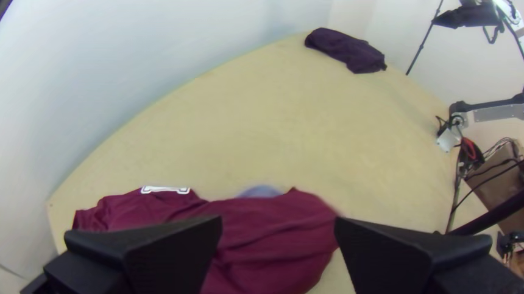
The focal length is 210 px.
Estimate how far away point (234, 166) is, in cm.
39.6
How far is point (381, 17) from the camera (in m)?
1.374
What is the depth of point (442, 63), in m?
1.044
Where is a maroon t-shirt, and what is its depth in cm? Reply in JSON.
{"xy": [271, 268], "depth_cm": 25.5}
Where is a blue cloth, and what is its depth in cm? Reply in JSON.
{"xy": [262, 191], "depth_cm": 36.9}
